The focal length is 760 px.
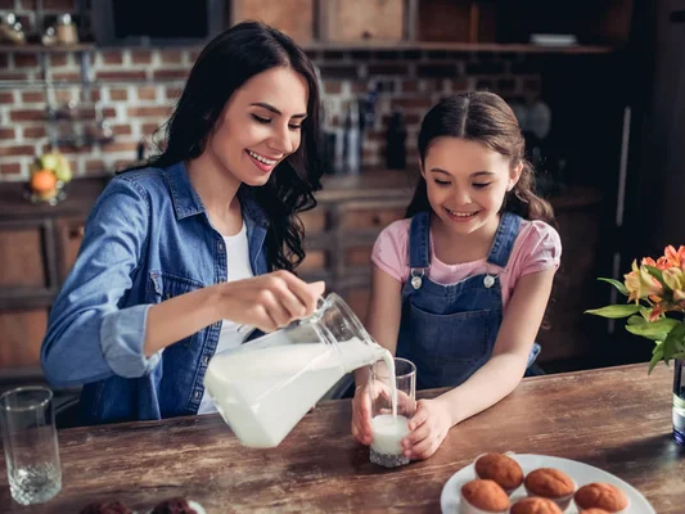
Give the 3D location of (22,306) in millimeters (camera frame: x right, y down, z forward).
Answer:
(-1181, 183, 2776)

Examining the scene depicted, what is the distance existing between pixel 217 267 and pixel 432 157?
483 millimetres

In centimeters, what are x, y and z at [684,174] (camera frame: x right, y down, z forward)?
(129, -31, 289)

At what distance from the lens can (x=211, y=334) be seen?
1.42 metres

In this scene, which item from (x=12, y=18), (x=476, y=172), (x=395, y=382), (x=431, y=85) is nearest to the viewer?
(x=395, y=382)

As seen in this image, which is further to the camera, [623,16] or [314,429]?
[623,16]

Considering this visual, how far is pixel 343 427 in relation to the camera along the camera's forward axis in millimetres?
1190

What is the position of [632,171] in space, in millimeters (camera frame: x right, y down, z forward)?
(1203, -354, 3167)

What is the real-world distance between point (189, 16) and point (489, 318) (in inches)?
74.5

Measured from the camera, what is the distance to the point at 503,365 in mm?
1366

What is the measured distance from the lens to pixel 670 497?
101 cm

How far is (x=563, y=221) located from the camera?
3163mm

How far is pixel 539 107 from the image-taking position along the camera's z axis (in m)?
3.50

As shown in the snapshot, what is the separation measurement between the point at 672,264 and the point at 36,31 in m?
2.67

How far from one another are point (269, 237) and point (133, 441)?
611 millimetres

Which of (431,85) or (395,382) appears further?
(431,85)

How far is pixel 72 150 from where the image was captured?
315 cm

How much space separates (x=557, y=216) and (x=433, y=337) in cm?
167

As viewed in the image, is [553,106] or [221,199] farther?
[553,106]

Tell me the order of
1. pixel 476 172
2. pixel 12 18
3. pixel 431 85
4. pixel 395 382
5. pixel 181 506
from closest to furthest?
pixel 181 506 → pixel 395 382 → pixel 476 172 → pixel 12 18 → pixel 431 85

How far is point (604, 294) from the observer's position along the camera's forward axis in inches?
131

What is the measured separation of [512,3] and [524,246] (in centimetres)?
219

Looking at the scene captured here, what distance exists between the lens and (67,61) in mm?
3070
